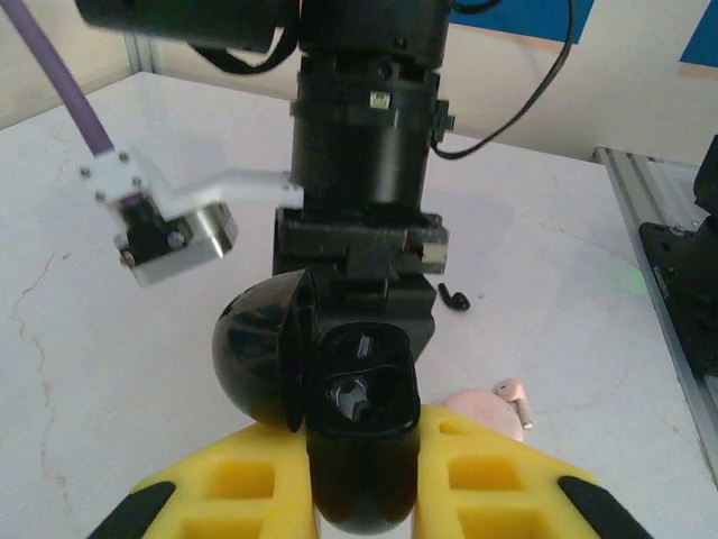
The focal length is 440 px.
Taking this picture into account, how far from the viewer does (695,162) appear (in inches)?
24.14

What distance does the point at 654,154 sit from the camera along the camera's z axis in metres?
0.622

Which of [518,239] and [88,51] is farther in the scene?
[88,51]

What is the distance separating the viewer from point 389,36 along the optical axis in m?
0.147

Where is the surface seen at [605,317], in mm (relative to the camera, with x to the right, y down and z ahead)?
(201, 40, 358)

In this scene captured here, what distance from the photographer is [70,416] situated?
9.90 inches

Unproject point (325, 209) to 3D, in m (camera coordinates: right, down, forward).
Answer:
(-0.013, -0.022, 0.167)

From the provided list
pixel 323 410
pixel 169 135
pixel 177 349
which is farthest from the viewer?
pixel 169 135

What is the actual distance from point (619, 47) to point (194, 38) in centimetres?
60.5

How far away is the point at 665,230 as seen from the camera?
456 mm

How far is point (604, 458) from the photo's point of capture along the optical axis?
263mm

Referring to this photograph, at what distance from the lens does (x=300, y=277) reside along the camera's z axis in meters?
0.087

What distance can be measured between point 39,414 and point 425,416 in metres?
0.266

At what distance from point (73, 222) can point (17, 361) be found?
15.2 centimetres

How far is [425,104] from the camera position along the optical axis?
0.163 meters

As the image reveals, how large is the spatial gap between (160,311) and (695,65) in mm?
673

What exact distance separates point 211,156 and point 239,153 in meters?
0.032

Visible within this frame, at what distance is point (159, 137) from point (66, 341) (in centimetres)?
31.4

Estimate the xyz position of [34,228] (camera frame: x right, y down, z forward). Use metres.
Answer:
(-0.280, -0.035, 0.375)

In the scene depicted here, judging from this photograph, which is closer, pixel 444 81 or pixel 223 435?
pixel 223 435

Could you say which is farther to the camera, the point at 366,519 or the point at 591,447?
the point at 591,447

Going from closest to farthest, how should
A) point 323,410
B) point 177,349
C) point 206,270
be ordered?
1. point 323,410
2. point 177,349
3. point 206,270

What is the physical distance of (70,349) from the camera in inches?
11.26
